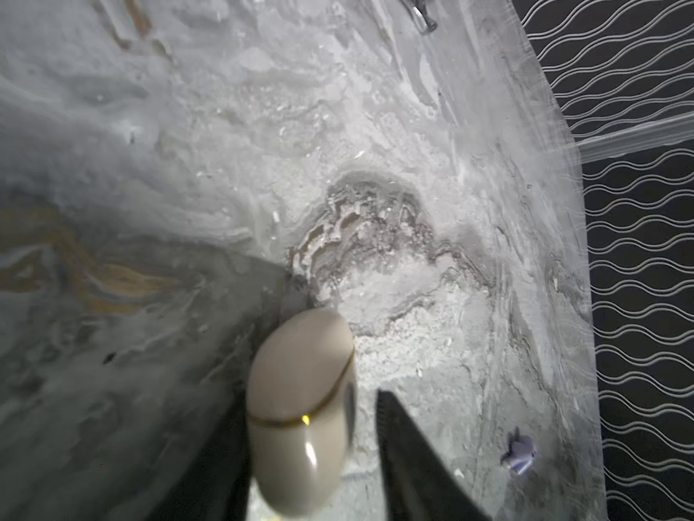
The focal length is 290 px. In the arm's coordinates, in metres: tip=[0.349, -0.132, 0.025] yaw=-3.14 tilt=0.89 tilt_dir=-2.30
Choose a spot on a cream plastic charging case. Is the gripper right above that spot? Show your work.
Cream plastic charging case: pixel (300, 407)
Spot straight below the gripper: (283, 396)
Offset right in the image ≈ -0.022 m (as if seen from straight overhead; perspective puts the point's pixel right of the landing spot)
Offset up in the image ≈ 0.011 m (as if seen from straight overhead; perspective puts the point's pixel below the landing spot)
Image right, in the arm's axes = (cos(yaw), sin(yaw)) = (cos(-3.14), sin(-3.14)) = (-1.000, -0.002)
Image up, in the arm's axes = (-sin(yaw), cos(yaw)) = (0.002, -1.000)
Move = offset right * image right + offset up * image up = -0.022 * (-1.000, -0.002) + 0.011 * (0.002, -1.000) = (0.022, -0.011) m
Goal = tip + move = (0.349, -0.132) + (0.022, -0.011) = (0.371, -0.143) m
Length of the move = sqrt(0.022^2 + (-0.011)^2) = 0.025 m
Lined up (within 0.02 m)? 0.025 >= 0.02, so no
